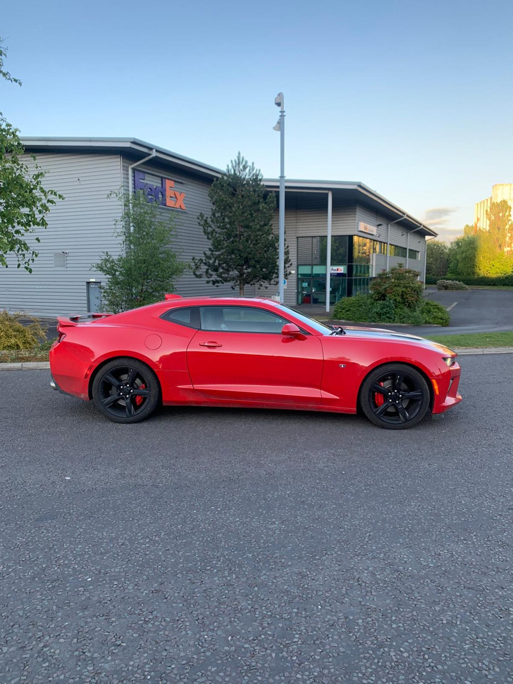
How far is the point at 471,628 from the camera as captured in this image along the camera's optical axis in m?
2.34

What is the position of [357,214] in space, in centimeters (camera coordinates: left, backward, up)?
(-589, -2961, 744)

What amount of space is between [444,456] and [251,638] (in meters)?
3.01

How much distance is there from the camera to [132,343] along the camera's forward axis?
573cm

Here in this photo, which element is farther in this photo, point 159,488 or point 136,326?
point 136,326

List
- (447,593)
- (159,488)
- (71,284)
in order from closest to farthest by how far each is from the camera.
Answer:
(447,593)
(159,488)
(71,284)

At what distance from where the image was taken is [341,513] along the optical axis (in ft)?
11.5

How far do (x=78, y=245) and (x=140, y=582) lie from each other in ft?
67.0

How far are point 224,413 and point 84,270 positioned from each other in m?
17.0

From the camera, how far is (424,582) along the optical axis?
2.71 m

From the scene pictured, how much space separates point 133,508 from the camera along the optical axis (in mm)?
3594

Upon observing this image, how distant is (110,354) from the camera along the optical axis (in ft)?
18.8

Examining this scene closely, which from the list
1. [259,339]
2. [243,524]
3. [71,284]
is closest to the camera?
[243,524]

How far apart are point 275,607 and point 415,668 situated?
69 cm

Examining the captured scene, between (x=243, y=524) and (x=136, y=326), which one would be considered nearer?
(x=243, y=524)

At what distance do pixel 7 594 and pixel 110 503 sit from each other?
110 centimetres

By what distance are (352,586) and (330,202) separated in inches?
962

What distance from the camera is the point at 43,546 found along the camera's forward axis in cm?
308

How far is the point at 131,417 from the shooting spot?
572 cm

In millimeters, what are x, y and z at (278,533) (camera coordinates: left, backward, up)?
(-142, -3229, -1220)

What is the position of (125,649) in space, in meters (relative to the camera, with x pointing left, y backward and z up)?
(0.57, -2.21, -1.34)

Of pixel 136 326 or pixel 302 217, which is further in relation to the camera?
pixel 302 217

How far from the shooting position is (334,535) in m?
3.19
